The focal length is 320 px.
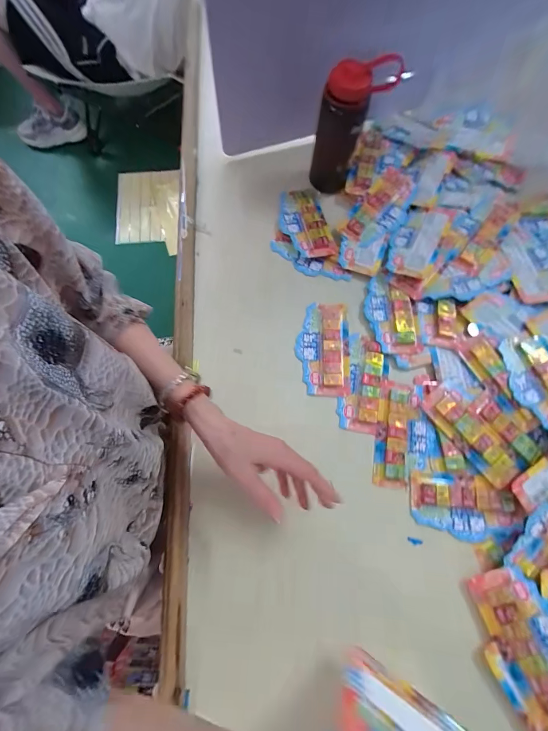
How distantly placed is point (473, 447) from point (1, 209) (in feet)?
1.787

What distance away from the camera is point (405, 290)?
487 mm

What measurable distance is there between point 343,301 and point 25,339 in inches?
16.15

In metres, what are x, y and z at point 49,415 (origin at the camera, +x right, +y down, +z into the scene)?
(-0.140, 0.031, 0.199)

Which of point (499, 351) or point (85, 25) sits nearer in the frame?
point (499, 351)

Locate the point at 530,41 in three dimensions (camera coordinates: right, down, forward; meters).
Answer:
(0.416, -0.524, 0.517)

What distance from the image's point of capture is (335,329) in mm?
480

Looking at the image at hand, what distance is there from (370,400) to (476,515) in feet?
0.654

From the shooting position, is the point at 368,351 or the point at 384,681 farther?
the point at 368,351

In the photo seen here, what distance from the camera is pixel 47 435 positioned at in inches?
7.86

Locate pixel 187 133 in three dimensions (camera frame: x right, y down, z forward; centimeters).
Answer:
(-16.9, -45.3, 62.5)

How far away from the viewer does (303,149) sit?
57.4 centimetres

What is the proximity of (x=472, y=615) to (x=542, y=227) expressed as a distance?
0.570m

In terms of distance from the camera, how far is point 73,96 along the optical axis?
4.048ft

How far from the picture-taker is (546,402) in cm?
42.6

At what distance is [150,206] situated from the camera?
1382mm

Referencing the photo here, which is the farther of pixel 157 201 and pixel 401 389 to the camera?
pixel 157 201

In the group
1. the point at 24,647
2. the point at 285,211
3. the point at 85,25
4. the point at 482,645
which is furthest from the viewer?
the point at 85,25

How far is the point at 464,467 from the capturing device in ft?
1.410

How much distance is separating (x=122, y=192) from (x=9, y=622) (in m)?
1.605

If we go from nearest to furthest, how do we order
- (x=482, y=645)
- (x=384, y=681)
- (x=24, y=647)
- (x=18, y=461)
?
1. (x=18, y=461)
2. (x=24, y=647)
3. (x=384, y=681)
4. (x=482, y=645)

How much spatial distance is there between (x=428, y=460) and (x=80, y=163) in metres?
1.793

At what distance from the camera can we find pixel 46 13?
1.138 meters
